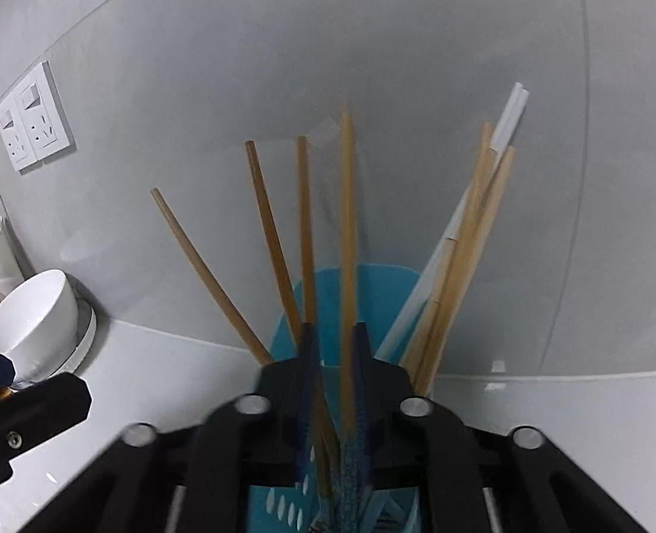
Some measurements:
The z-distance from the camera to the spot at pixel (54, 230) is 37 cm.
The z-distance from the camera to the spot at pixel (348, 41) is 15 cm.
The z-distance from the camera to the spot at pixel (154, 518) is 5 cm.
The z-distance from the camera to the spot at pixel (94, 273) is 39 cm.
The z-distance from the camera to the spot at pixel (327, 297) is 22 cm.
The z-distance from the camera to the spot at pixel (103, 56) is 20 cm.
